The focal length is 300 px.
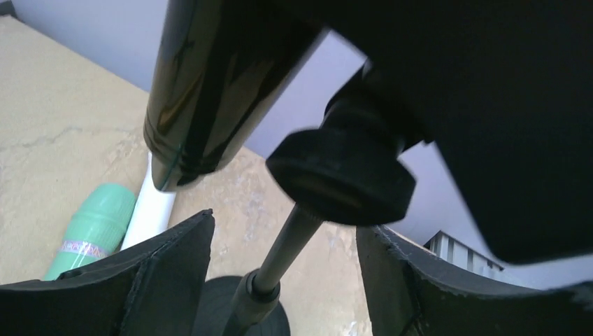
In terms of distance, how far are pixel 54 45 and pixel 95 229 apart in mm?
342

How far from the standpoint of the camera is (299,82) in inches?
14.18

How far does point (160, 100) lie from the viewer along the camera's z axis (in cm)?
7.8

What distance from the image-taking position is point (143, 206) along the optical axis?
0.947ft

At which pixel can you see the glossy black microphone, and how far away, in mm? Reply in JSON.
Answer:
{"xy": [210, 84], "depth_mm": 67}

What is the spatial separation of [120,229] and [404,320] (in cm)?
27.0

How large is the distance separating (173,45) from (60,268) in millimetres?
257

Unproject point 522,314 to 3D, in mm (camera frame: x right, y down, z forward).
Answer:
(33, 22, 44)

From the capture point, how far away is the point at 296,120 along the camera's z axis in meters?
0.393

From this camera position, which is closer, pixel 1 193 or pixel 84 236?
pixel 84 236

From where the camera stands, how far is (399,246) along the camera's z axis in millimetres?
100

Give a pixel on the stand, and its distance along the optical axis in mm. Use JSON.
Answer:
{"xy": [274, 262], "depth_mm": 127}

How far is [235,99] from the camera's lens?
2.78 inches

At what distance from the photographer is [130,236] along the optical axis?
27.0 centimetres

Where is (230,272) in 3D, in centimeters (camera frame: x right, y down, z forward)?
(-7.2, 10.4, 30.5)

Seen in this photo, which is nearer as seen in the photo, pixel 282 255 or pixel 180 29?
pixel 180 29

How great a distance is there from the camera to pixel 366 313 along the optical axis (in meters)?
0.321

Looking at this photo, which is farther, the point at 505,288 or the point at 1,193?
the point at 1,193

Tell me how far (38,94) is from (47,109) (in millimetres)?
31
